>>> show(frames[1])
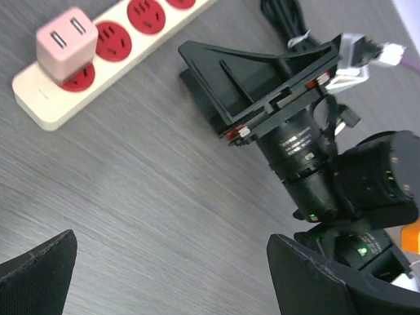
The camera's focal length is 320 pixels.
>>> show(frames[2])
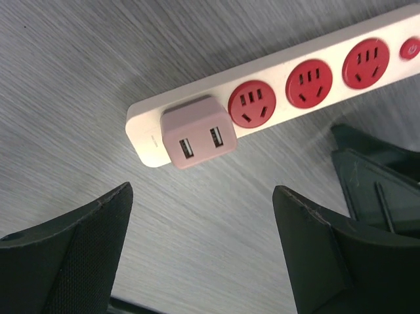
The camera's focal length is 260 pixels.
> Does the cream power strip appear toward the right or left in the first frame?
Left.
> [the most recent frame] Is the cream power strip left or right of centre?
Right.
